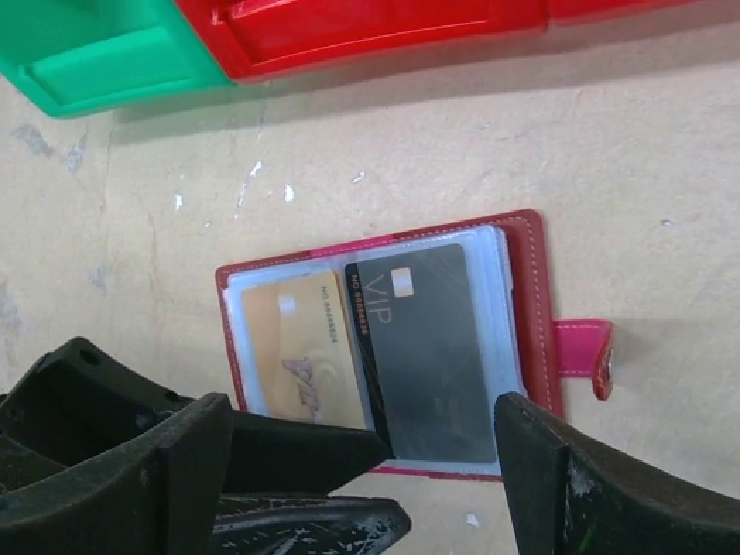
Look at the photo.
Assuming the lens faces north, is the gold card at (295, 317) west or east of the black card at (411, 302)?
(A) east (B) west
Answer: B
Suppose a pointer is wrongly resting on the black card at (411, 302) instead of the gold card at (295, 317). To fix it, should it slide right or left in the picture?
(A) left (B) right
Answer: A
